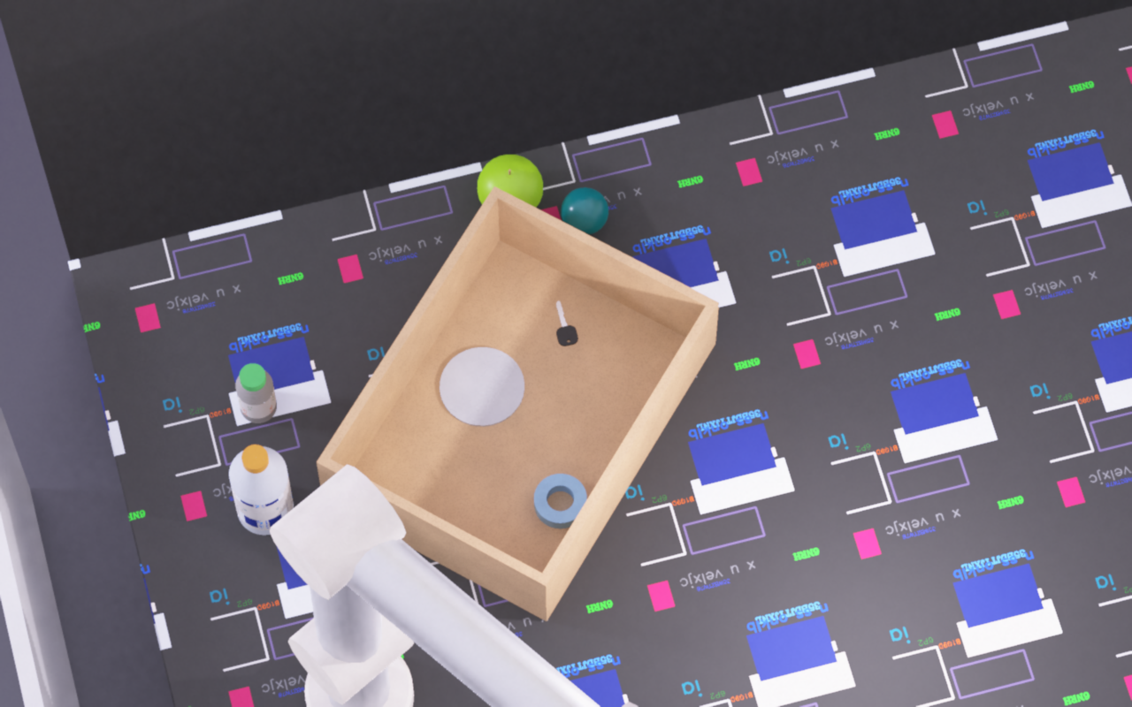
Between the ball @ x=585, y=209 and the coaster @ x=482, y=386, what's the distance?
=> About 0.24 m
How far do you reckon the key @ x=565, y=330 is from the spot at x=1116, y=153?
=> About 0.71 m
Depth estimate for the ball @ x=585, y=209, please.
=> About 4.54 m
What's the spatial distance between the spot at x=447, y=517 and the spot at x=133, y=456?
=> About 0.38 m
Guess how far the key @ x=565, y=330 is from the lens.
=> About 4.54 m
